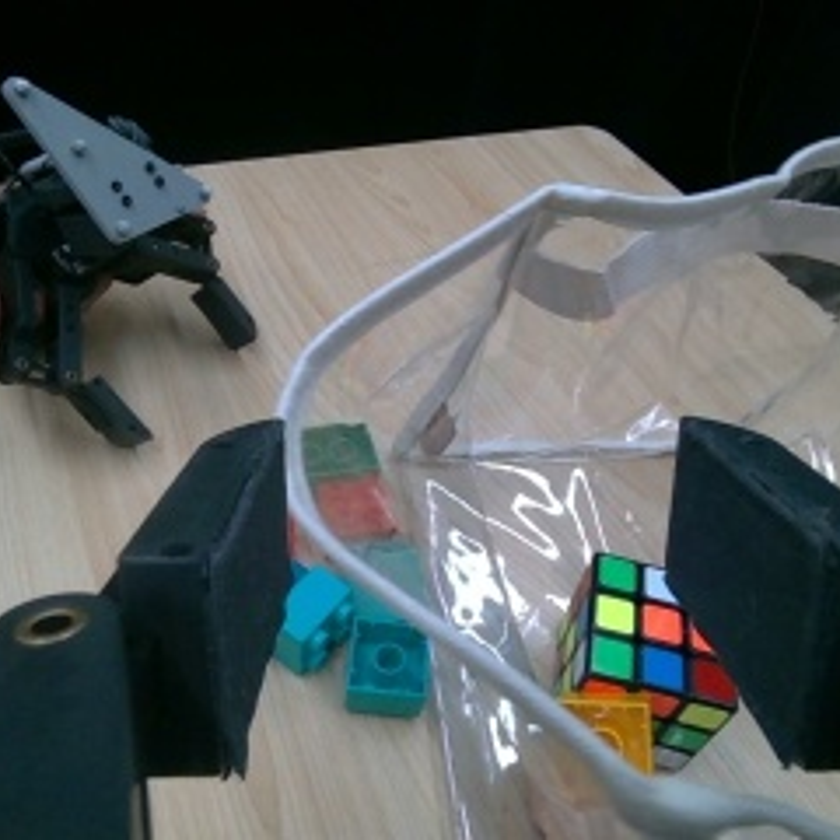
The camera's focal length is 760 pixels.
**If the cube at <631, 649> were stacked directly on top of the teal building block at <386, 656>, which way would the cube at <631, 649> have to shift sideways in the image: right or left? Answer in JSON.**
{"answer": "left"}

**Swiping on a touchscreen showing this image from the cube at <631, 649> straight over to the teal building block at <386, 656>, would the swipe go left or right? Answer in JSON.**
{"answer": "left"}

